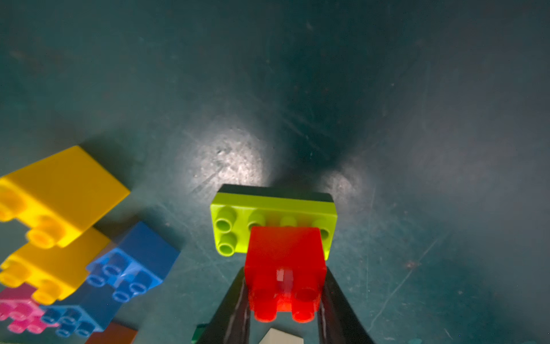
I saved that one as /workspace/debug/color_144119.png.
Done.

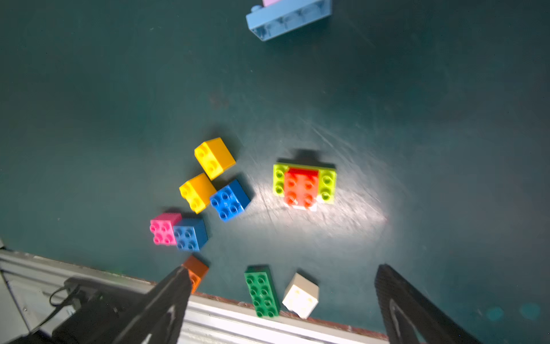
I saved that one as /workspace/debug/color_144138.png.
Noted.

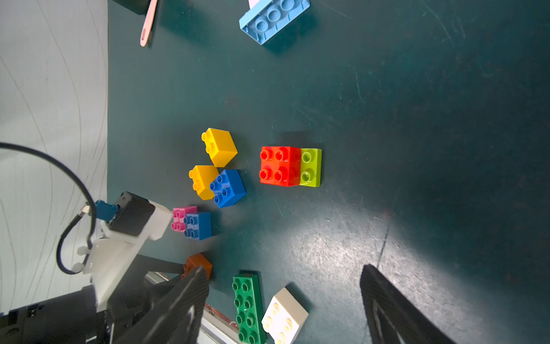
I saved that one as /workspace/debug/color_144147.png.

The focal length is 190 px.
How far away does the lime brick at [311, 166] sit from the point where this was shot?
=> 17.4 cm
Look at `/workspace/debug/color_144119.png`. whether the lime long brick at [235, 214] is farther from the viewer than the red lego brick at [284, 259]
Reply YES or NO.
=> YES
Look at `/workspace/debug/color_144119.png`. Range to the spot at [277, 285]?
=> 7.0 cm
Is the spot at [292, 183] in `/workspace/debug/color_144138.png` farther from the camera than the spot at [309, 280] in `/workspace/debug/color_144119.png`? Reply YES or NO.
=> YES
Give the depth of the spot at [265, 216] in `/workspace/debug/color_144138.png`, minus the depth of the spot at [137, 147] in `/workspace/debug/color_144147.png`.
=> -17.9 cm
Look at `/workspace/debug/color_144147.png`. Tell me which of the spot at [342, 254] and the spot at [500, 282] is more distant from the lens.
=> the spot at [342, 254]
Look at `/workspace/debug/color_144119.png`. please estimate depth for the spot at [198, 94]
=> 8.4 cm
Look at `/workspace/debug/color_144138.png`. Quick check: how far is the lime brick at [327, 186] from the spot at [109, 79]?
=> 28.8 cm
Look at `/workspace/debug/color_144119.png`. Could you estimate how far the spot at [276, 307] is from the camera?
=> 7.3 cm
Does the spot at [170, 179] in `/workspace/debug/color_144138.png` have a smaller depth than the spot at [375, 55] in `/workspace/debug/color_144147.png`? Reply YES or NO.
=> NO
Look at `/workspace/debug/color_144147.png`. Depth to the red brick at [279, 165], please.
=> 17.7 cm
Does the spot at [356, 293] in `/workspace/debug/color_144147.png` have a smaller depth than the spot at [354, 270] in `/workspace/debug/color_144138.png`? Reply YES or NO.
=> YES
